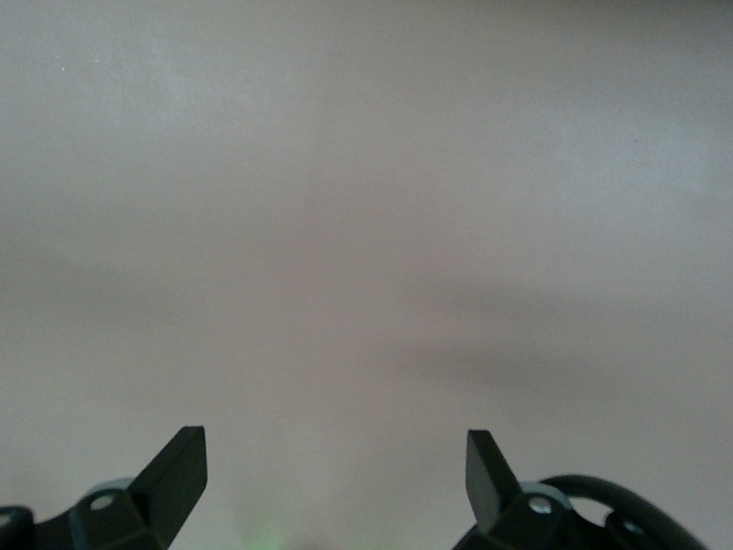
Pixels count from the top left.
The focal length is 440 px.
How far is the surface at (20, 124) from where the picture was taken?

Approx. 51.2 centimetres.

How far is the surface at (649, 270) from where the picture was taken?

Approx. 57.0 centimetres.

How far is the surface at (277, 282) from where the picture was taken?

Approx. 56.1 centimetres.

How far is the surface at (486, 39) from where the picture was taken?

Approx. 50.7 centimetres.

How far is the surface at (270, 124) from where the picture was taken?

Approx. 52.0 centimetres.

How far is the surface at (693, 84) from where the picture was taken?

Approx. 52.2 centimetres.

